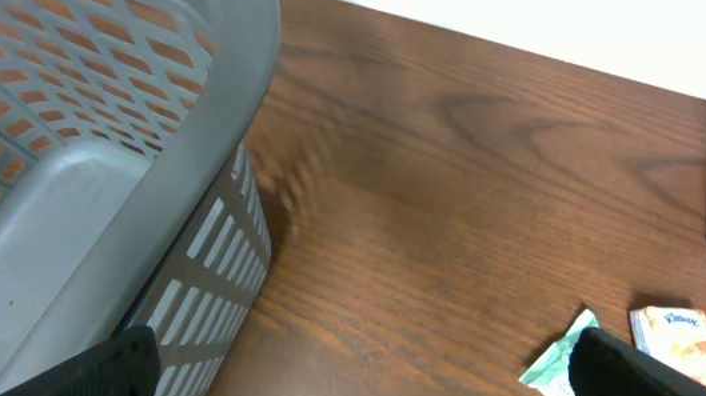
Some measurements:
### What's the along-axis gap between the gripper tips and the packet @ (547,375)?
7 in

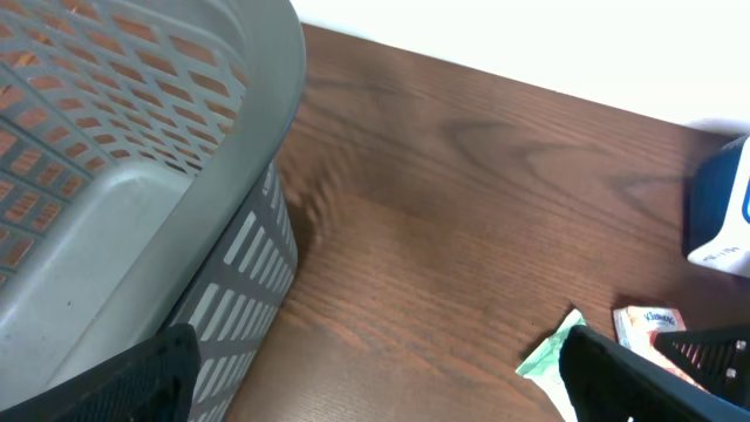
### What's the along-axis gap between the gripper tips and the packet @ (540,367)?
7 in

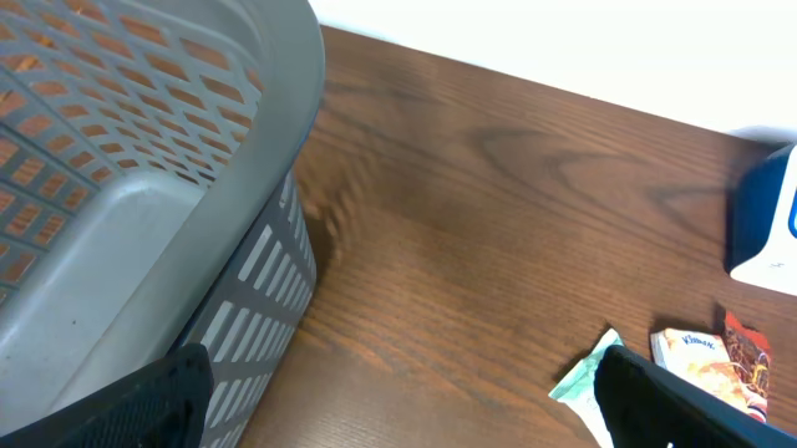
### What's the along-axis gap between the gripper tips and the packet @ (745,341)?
8 in

